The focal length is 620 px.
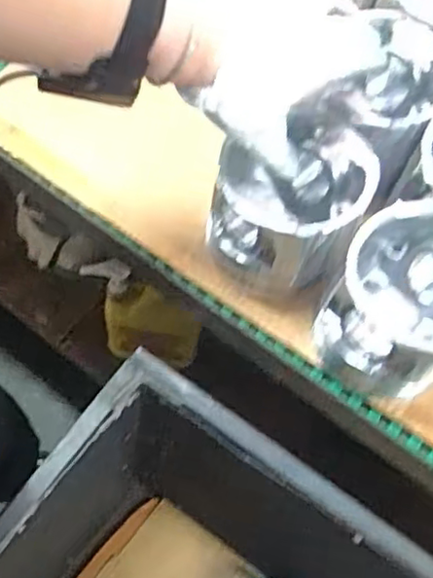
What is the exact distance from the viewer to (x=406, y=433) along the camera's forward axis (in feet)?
1.684

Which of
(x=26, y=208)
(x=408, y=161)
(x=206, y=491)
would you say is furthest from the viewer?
(x=206, y=491)

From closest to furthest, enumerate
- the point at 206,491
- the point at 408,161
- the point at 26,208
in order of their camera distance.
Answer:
the point at 408,161 → the point at 26,208 → the point at 206,491

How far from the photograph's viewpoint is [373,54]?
498 mm

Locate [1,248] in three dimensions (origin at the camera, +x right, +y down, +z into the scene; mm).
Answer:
(-388, -69, 1099)

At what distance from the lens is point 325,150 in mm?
522

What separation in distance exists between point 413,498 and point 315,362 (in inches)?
22.80

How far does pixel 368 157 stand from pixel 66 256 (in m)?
0.552

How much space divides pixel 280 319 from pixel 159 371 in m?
0.149

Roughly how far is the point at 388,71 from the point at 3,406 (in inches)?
25.18

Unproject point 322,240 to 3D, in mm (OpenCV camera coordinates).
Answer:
(72, -30, 480)

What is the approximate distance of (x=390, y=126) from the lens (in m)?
0.526

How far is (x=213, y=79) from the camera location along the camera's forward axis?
42.7cm

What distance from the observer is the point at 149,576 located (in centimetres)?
98.4

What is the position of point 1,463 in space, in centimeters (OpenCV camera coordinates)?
(-31.2, 25.3, 84.0)

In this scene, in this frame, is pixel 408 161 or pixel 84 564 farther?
pixel 84 564

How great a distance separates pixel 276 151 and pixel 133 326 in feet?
1.467

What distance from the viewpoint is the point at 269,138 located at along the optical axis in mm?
466

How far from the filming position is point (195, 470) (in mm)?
1058

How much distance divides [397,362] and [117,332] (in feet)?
1.648

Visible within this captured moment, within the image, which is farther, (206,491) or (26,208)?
(206,491)

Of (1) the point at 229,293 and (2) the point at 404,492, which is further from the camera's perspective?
(2) the point at 404,492

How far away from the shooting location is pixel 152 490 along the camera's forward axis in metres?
1.048
